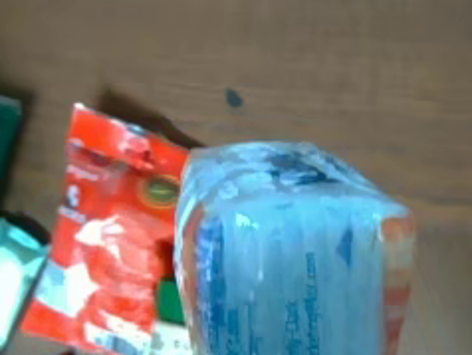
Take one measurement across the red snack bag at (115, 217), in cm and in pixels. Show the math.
Physical span ~ 15.2 cm
Edge pixels: (84, 348), (137, 128)
Apparent span = sqrt((137 - 84)**2 + (348 - 128)**2) = 226 px
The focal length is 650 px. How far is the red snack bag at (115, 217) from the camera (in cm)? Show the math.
Distance = focal length * physical span / apparent span = 650 * 15.2 / 226 = 43.7 cm
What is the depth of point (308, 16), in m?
0.444
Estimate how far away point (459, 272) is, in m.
0.425
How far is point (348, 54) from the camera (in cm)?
43.9
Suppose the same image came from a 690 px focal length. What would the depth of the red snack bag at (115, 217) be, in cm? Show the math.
Distance = focal length * physical span / apparent span = 690 * 15.2 / 226 = 46.4 cm
